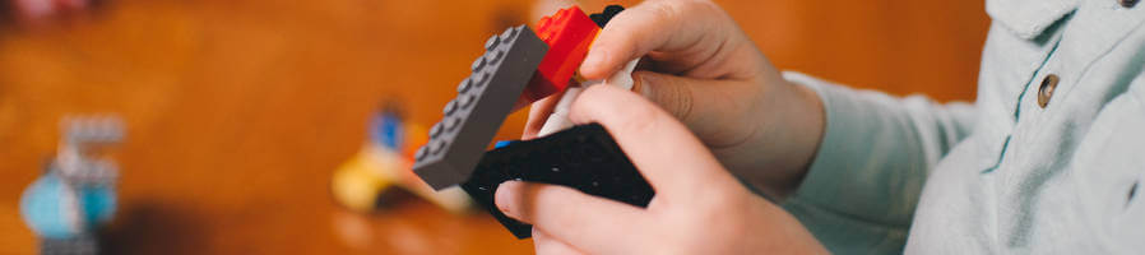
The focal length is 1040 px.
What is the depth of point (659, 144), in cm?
24.1
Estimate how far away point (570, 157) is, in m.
0.257
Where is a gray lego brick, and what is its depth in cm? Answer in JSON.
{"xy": [480, 107], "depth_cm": 24.4}
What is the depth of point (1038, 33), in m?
0.300
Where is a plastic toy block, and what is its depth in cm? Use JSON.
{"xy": [561, 167], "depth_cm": 26.2}
